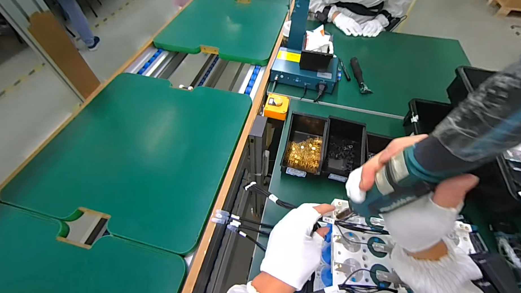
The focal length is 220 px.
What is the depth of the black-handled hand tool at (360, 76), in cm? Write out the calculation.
Edges: (351, 58), (367, 94)
Actual size across the view ≈ 15.2 cm
Size in the image = √((367 - 351)² + (94 - 58)²) = 39 px
Distance = focal length · actual size / size in the image = 220 · 15.2 / 39 = 85.7 cm
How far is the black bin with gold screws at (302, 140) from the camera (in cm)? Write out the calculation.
Edges: (305, 114), (293, 175)
Actual size across the view ≈ 17.5 cm
Size in the image = √((305 - 293)² + (175 - 114)²) = 62 px
Distance = focal length · actual size / size in the image = 220 · 17.5 / 62 = 62.1 cm
